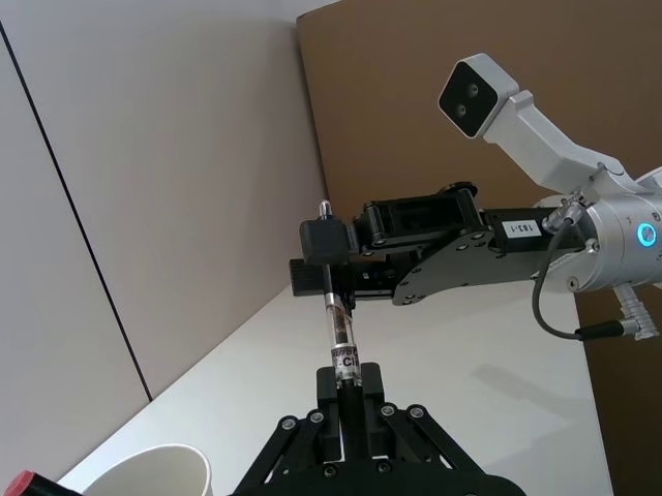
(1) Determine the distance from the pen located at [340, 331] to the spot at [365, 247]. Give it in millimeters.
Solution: ~37 mm
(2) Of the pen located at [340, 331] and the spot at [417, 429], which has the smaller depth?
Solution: the spot at [417, 429]
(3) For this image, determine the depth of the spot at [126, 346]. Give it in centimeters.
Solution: ~50.8 cm
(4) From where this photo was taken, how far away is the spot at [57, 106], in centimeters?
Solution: ~44.1 cm
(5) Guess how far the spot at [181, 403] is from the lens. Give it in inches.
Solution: ~20.4 in
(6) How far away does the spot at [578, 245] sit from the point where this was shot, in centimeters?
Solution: ~20.9 cm
